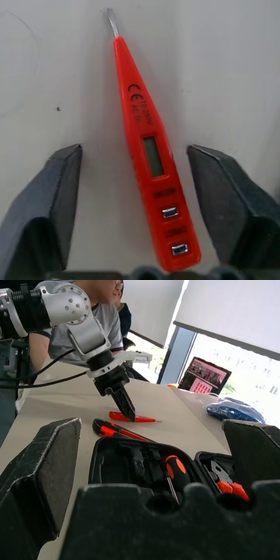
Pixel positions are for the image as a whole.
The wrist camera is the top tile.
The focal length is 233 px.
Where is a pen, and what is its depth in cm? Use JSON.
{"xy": [147, 150], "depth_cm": 9.5}
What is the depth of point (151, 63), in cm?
11.1
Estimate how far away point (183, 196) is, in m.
0.10
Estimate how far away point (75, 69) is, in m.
0.10
